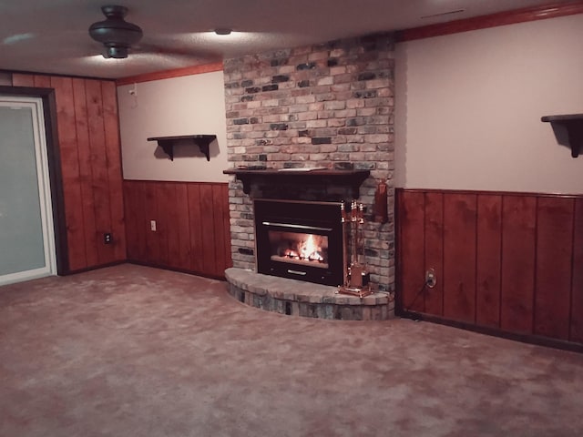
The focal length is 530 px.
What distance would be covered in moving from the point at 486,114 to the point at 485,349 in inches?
61.2

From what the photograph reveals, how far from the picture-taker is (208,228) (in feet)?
17.9

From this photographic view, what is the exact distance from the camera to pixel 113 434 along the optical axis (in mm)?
2520

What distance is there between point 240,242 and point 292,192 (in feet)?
2.63

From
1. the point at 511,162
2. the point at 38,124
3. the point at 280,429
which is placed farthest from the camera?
the point at 38,124

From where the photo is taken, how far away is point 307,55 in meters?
4.29

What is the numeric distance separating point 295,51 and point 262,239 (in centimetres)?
165

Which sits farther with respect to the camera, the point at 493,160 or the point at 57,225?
the point at 57,225

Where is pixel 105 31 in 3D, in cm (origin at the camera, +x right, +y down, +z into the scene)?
(-110, -111, 313)

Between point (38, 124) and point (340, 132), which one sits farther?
point (38, 124)

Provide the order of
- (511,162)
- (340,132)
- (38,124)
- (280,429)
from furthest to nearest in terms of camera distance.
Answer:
(38,124), (340,132), (511,162), (280,429)

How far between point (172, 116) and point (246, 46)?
1.62m

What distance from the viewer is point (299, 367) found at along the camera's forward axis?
321 cm

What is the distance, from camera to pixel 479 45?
354 cm

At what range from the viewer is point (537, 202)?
11.1ft

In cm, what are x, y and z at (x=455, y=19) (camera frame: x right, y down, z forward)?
(110, -133, 355)

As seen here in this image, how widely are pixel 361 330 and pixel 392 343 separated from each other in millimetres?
317

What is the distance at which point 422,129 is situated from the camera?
12.7ft

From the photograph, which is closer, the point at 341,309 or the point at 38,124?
the point at 341,309

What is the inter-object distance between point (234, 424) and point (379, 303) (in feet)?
5.63

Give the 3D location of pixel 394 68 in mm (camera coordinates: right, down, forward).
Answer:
(769, -1115, 3936)

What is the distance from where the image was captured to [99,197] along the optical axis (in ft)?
19.9

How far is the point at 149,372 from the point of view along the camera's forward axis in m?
3.21
